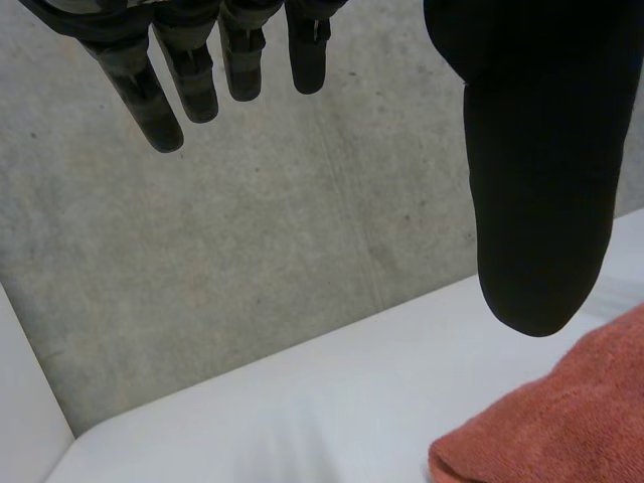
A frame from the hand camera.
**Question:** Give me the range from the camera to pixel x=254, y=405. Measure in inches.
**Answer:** 21.7 inches

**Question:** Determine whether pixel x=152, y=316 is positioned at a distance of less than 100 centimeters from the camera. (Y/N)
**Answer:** Y

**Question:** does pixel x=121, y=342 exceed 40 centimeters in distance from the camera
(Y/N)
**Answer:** Y

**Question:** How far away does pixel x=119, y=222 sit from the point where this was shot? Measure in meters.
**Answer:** 0.638 meters

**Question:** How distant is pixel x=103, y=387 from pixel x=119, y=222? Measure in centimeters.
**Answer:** 28.1 centimeters

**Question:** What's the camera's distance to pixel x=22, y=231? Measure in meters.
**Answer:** 0.613 meters

